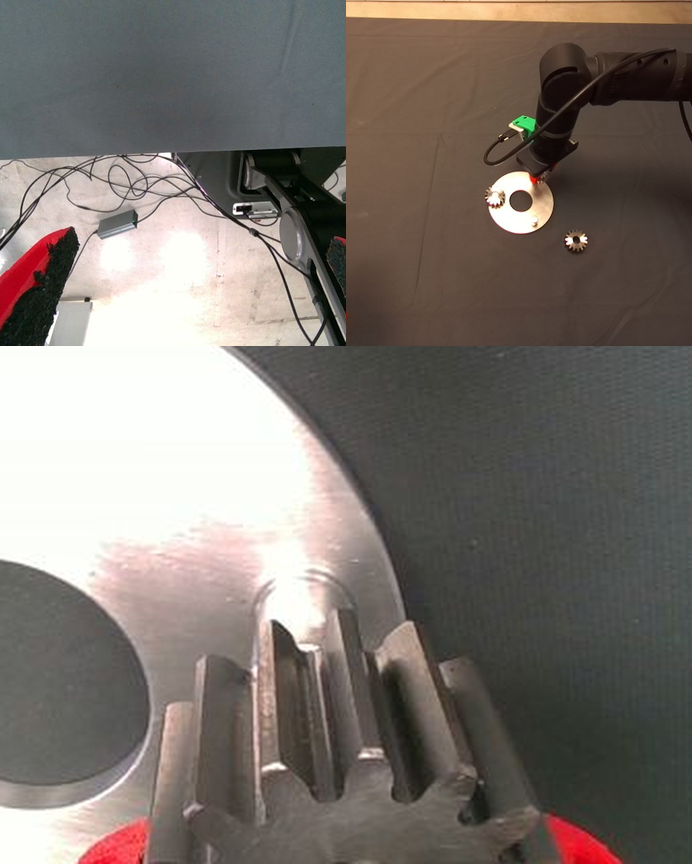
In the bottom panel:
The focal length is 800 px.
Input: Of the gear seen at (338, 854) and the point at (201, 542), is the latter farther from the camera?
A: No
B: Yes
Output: B
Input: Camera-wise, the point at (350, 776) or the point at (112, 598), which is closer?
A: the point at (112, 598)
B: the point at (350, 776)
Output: B
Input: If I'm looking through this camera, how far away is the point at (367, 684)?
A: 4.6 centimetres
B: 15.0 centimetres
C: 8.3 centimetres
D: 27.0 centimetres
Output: C
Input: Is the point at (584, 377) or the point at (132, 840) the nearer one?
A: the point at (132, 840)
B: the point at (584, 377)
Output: A
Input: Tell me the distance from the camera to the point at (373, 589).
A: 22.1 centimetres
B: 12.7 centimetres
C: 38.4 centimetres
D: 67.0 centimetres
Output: B
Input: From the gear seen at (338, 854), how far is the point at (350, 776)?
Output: 1.0 centimetres.
